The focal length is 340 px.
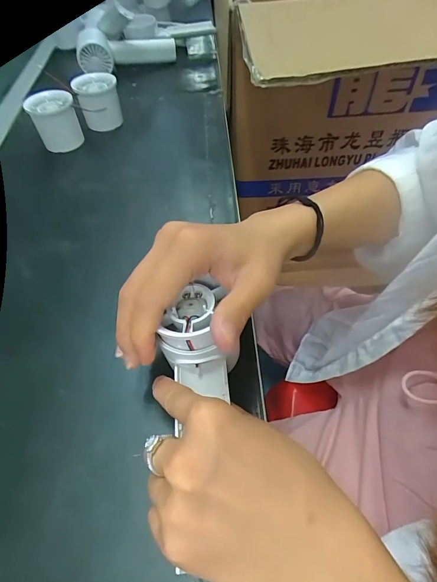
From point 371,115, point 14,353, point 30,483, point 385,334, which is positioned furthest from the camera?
point 371,115

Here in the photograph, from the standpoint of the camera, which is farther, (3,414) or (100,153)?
(100,153)

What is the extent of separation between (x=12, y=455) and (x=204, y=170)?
33.5 centimetres

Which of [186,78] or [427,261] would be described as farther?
[186,78]

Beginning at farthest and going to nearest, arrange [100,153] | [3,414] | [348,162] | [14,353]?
1. [348,162]
2. [100,153]
3. [14,353]
4. [3,414]

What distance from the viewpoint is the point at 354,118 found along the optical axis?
19.05 inches

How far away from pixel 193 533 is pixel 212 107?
509 millimetres

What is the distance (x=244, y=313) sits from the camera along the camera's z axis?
0.575 ft

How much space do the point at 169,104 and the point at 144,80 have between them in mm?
88

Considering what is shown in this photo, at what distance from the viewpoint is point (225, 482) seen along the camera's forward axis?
141 millimetres

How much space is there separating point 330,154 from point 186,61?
0.325 m

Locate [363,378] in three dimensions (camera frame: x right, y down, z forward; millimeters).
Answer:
(164, 99, 380)

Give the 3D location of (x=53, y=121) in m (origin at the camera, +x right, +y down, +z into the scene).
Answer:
(-0.198, -0.203, 0.403)

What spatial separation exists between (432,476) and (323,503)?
7.98 inches

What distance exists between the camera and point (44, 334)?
277 millimetres

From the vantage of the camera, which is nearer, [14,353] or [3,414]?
[3,414]

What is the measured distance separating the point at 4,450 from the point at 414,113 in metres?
0.615

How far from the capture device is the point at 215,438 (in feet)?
0.477

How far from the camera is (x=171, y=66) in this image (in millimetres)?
577

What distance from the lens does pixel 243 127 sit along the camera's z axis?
490 mm

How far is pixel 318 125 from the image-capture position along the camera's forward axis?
48.8cm

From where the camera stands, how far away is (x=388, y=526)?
12.00 inches

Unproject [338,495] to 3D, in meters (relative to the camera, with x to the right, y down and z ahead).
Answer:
(0.056, 0.095, 0.156)
